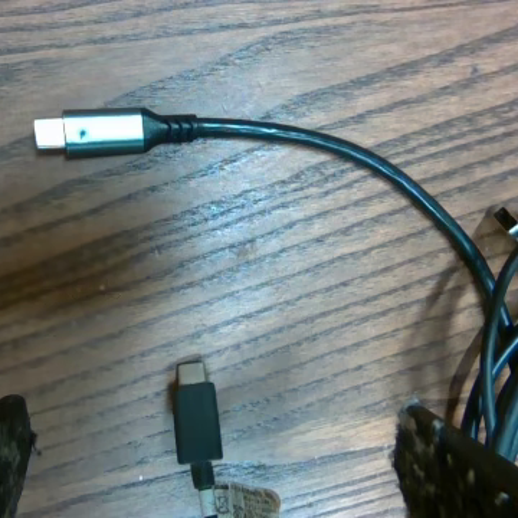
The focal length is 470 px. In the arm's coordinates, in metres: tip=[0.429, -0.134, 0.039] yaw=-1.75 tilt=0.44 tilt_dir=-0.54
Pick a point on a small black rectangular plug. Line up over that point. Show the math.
Small black rectangular plug: at (196, 417)
Going straight down, the gripper lands at: (192, 369)
Offset right in the image ~ 0.000 m
Offset up in the image ~ -0.012 m
Image right, in the arm's axes = (cos(yaw), sin(yaw)) = (cos(-1.75), sin(-1.75)) = (-0.178, -0.984)
Image up, in the arm's axes = (-sin(yaw), cos(yaw)) = (0.984, -0.178)
Move = offset right * image right + offset up * image up = 0.000 * (-0.178, -0.984) + (-0.012) * (0.984, -0.178) = (-0.012, 0.002) m
New position = tip + move = (0.429, -0.134) + (-0.012, 0.002) = (0.417, -0.132) m
Length of the move = sqrt((-0.012)**2 + 0.002**2) = 0.012 m
Lined up before the move (within 0.02 m)? 0.012 < 0.02, so yes
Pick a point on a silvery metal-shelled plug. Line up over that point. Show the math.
Silvery metal-shelled plug: at (92, 133)
Going straight down, the gripper lands at: (192, 369)
Offset right in the image ~ -0.028 m
Offset up in the image ~ 0.065 m
Image right, in the arm's axes = (cos(yaw), sin(yaw)) = (cos(-1.75), sin(-1.75)) = (-0.178, -0.984)
Image up, in the arm's axes = (-sin(yaw), cos(yaw)) = (0.984, -0.178)
Move = offset right * image right + offset up * image up = -0.028 * (-0.178, -0.984) + 0.065 * (0.984, -0.178) = (0.069, 0.016) m
New position = tip + move = (0.429, -0.134) + (0.069, 0.016) = (0.498, -0.118) m
Length of the move = sqrt(0.069**2 + 0.016**2) = 0.071 m
Lined up before the move (within 0.02 m)? 0.071 >= 0.02, so no
